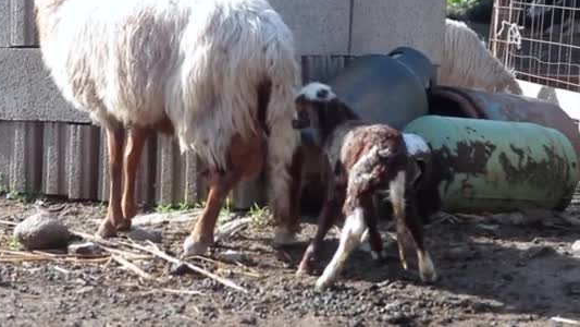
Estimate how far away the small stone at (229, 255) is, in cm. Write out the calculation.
Edge pixels: (216, 255), (245, 258)
Actual size ≈ 15.7 cm
Size in the image = √((245 - 216)² + (258 - 255)²) = 29 px
Focal length ≈ 1150 px
Depth = focal length · actual size / size in the image = 1150 · 15.7 / 29 = 622.6 cm
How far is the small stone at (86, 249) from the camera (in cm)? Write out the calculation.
Edge pixels: (66, 248), (101, 248)
Actual size ≈ 19.0 cm
Size in the image = 101 - 66 = 35 px
Depth = focal length · actual size / size in the image = 1150 · 19.0 / 35 = 624.3 cm
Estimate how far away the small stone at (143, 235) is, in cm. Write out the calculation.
Edge pixels: (126, 231), (162, 237)
Actual size ≈ 21.6 cm
Size in the image = √((162 - 126)² + (237 - 231)²) = 36 px
Depth = focal length · actual size / size in the image = 1150 · 21.6 / 36 = 690.0 cm
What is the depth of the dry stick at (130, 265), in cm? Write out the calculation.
Edge pixels: (111, 255), (153, 280)
Actual size ≈ 25.5 cm
Size in the image = √((153 - 111)² + (280 - 255)²) = 49 px
Depth = focal length · actual size / size in the image = 1150 · 25.5 / 49 = 598.5 cm
